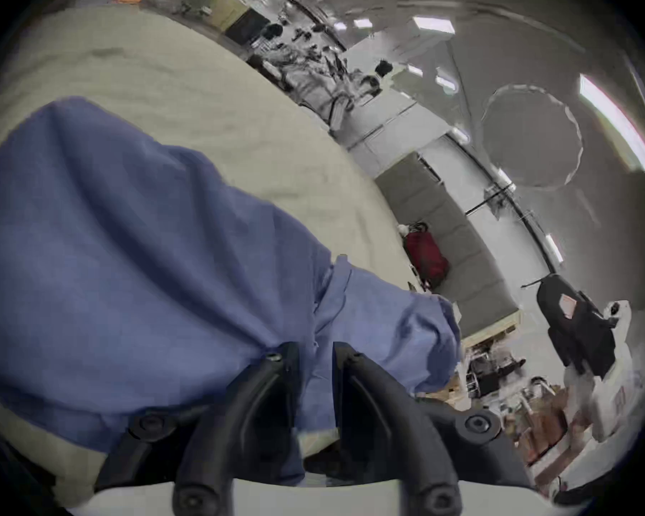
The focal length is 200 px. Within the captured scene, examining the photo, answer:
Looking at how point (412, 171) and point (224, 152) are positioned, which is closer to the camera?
point (224, 152)

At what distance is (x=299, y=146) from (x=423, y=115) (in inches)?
129.32

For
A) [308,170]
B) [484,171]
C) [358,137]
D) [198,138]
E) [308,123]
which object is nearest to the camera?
[198,138]

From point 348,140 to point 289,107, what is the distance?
322.7 cm

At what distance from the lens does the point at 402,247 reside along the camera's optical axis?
0.77 m

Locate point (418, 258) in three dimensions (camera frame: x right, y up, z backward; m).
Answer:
(0.403, -0.001, -0.798)

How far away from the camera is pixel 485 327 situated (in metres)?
0.67

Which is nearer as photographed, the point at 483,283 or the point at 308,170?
the point at 308,170

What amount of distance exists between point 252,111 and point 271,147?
0.379 feet

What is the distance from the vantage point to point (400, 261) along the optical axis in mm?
599

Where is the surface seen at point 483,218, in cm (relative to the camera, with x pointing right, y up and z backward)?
(525.2, 126.8, -520.1)

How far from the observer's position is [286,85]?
329.6 cm

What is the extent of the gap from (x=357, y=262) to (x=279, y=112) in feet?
1.44

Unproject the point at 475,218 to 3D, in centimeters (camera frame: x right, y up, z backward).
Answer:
(497.3, 125.6, -533.3)

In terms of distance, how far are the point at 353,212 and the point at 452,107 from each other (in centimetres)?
949.0

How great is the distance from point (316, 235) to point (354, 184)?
45.9cm

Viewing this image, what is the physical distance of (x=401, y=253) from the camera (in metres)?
0.68

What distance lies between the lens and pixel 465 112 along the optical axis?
530.9cm

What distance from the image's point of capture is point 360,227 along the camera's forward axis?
0.42m

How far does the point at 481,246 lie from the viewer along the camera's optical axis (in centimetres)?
77.4

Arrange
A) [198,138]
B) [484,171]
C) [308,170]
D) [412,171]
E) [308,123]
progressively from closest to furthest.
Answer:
1. [198,138]
2. [308,170]
3. [308,123]
4. [412,171]
5. [484,171]

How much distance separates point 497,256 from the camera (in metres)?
4.74
